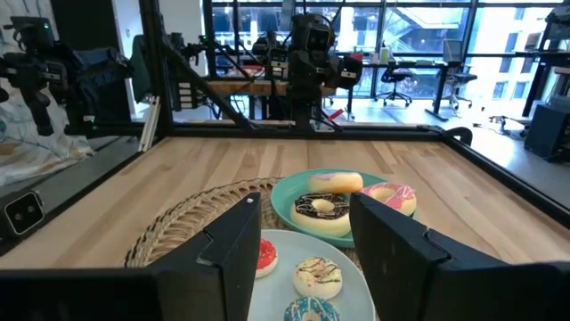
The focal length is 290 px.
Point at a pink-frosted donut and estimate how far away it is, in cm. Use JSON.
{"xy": [394, 194], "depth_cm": 38.1}
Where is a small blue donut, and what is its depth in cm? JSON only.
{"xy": [309, 306], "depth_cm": 25.4}
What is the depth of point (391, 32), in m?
4.035
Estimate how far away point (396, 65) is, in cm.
399.6
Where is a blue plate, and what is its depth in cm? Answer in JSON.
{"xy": [291, 187], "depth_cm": 47.4}
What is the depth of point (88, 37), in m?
2.778
